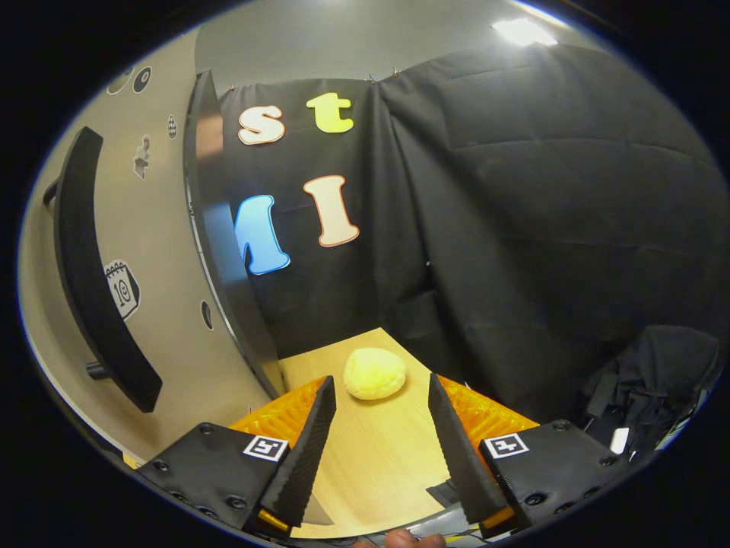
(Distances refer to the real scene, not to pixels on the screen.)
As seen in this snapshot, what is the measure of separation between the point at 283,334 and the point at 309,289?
7.6cm

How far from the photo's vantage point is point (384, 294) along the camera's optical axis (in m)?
0.34

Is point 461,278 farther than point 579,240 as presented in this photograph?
Yes

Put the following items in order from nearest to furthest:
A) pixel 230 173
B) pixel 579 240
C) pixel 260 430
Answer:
1. pixel 260 430
2. pixel 579 240
3. pixel 230 173

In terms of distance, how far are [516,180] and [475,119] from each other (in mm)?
100

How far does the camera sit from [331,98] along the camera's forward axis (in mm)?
277

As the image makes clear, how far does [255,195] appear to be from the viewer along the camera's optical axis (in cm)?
26.0

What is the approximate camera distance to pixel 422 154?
0.28 meters

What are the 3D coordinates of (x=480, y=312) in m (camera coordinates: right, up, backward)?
(0.147, -0.055, -0.280)

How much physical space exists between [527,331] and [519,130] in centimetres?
27.1

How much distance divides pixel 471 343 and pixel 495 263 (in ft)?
0.42

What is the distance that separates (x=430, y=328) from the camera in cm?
33.8

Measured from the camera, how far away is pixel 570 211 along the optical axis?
175 millimetres

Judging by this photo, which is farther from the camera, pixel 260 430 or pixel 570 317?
pixel 570 317

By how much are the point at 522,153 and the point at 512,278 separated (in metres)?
0.16

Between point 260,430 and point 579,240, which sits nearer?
point 260,430

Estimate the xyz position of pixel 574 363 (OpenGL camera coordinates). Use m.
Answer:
(0.270, -0.130, -0.205)

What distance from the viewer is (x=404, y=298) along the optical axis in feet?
1.11

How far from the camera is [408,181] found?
30.4cm

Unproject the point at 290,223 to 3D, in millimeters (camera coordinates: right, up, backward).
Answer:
(-92, 70, -283)

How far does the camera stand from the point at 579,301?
0.19 m

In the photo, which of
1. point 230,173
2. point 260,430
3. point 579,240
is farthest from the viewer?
point 230,173

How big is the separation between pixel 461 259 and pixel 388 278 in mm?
105
